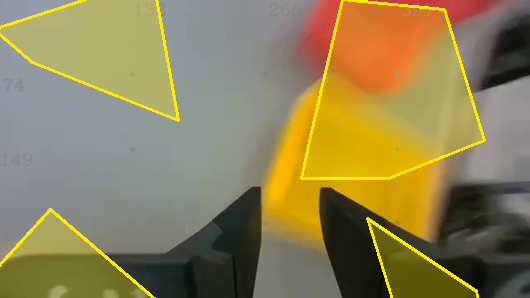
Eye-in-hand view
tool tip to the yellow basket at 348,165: 18 cm.
